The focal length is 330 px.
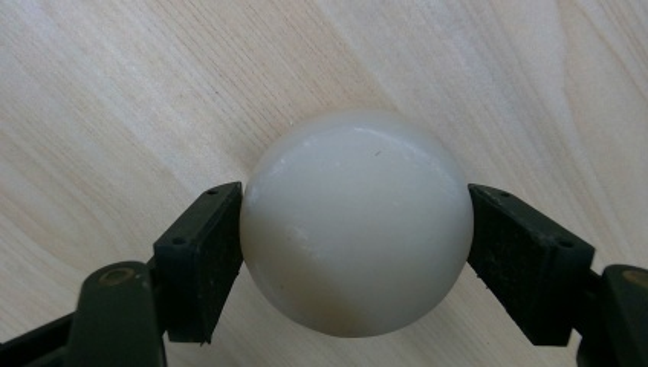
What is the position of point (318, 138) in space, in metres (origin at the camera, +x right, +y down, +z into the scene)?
(-0.001, -0.010, 0.078)

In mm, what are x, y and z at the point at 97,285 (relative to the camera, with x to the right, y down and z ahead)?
(-42, 19, 61)

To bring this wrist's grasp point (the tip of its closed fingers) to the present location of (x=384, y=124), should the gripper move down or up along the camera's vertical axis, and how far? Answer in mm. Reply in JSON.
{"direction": "up", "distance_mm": 21}

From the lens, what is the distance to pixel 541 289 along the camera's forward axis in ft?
0.222

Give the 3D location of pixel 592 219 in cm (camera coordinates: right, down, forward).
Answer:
(11.2, 1.5, 13.7)

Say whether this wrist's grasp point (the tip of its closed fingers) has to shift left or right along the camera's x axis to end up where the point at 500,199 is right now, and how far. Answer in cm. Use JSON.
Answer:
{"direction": "right", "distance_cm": 3.7}

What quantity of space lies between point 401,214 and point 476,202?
0.028 m

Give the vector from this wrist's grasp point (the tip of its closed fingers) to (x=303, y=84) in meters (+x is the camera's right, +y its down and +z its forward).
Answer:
(-0.016, -0.042, 0.009)

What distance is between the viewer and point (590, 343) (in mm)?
63

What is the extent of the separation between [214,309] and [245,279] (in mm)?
66

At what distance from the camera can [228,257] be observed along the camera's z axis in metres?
0.082

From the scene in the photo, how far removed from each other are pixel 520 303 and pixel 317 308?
0.047 metres

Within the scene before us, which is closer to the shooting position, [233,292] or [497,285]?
[497,285]

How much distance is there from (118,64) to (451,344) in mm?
177

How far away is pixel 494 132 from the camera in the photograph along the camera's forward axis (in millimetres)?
128

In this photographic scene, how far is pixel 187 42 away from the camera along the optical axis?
11.7cm

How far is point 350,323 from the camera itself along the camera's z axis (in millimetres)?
83

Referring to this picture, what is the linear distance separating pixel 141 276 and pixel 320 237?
0.038m

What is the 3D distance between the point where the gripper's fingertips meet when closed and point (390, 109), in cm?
4.0

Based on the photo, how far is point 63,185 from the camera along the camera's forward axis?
0.126m

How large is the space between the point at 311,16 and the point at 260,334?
0.129 m

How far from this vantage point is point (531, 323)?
70 millimetres

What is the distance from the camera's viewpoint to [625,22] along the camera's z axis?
120mm

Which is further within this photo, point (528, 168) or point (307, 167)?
point (528, 168)

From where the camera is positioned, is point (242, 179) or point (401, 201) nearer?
point (401, 201)
